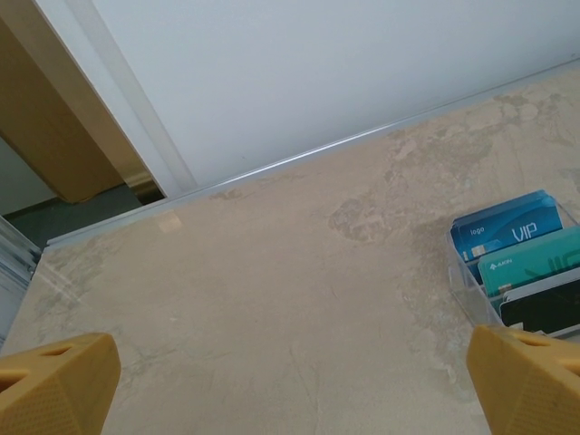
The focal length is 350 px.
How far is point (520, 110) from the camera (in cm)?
50.5
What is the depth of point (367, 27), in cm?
53.5
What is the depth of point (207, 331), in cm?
38.7
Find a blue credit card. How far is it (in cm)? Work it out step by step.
Location: (528, 217)
Edges: (454, 243), (557, 206)
Span in pixels = sqrt((557 - 454)^2 + (243 - 206)^2) = 109 px
Physical span ≈ 9.5 cm
Depth = focal length * physical span / span in pixels = 350 * 9.5 / 109 = 30.5 cm
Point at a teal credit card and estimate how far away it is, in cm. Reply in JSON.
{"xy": [528, 262], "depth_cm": 28.7}
